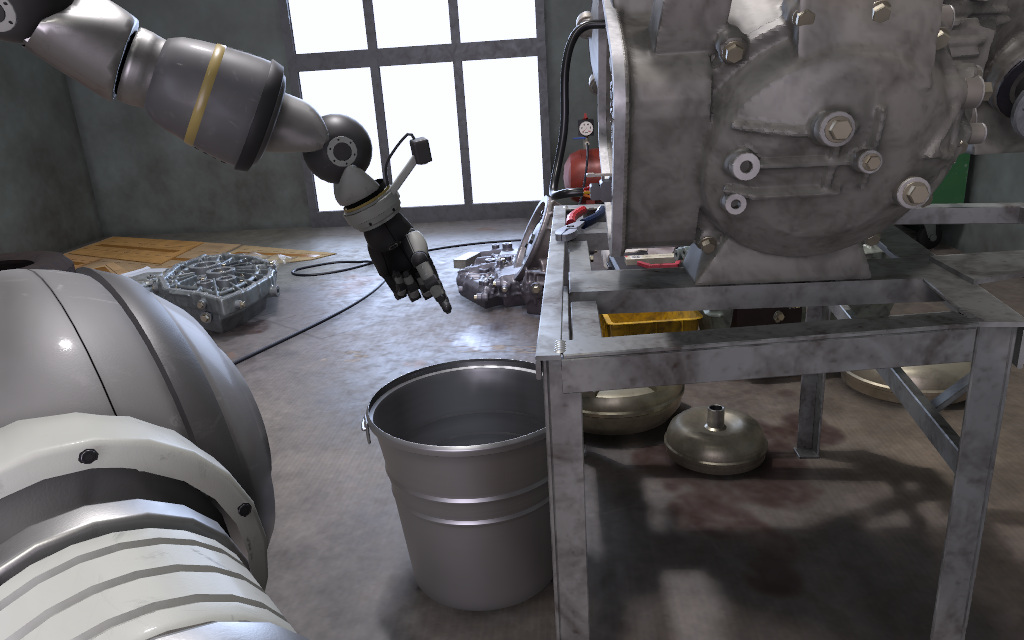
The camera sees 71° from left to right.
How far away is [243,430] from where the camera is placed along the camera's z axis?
321mm

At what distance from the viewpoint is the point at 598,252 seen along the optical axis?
9.210ft

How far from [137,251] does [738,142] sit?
3.37 m

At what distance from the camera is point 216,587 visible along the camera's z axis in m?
0.21

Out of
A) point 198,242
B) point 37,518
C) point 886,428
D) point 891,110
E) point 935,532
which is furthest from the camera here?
point 198,242

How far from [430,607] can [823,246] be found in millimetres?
663

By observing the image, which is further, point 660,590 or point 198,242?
point 198,242

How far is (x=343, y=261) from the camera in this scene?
2.89 m

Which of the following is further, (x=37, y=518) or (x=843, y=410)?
(x=843, y=410)

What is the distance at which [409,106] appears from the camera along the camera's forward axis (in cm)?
350.9

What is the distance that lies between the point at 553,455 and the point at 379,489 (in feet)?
2.38

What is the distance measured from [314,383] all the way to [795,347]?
53.03 inches

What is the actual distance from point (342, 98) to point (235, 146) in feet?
9.91

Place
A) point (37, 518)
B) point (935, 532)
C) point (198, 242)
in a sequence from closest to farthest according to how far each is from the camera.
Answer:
point (37, 518) → point (935, 532) → point (198, 242)

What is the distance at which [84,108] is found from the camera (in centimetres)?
362.5

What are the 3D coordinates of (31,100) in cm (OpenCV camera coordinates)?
(-223.4, -102.1, 334.4)

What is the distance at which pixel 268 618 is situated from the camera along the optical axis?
20.5cm

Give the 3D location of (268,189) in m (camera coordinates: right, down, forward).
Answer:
(-1.251, -0.671, 3.695)

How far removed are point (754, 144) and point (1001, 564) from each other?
2.485 feet

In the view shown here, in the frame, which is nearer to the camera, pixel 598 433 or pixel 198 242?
pixel 598 433

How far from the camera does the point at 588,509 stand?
3.749 ft

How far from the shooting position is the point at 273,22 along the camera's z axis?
3.44 m

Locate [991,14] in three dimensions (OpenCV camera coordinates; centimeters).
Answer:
(47.8, -30.5, 71.8)
